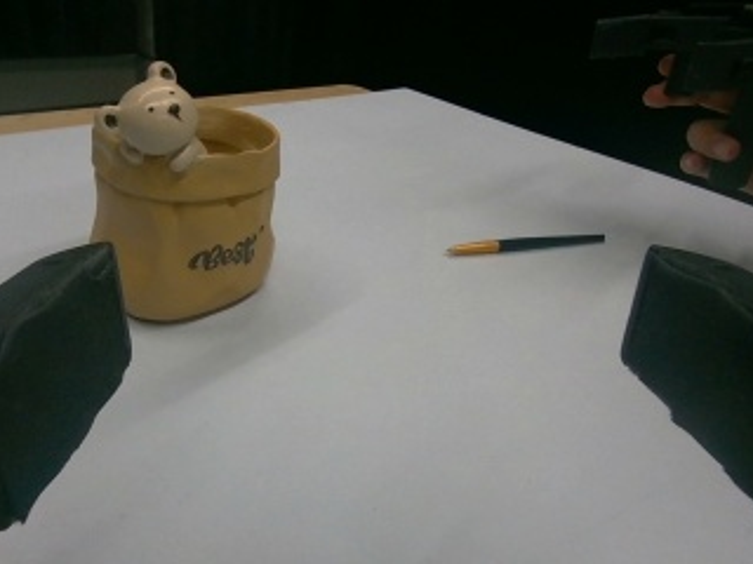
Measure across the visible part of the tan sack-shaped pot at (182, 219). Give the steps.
True size ≈ 7.2 cm
Edge pixels: (97, 211), (269, 211)
Size in pixels = 269 - 97 = 172 px
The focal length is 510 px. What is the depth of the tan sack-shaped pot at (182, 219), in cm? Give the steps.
Depth = focal length * true size / size in pixels = 510 * 7.2 / 172 = 21.3 cm
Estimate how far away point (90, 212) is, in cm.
29.8
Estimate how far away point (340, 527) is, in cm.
16.0
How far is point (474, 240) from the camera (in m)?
0.35
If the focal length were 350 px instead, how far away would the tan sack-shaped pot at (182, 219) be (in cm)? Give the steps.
Depth = focal length * true size / size in pixels = 350 * 7.2 / 172 = 14.7 cm
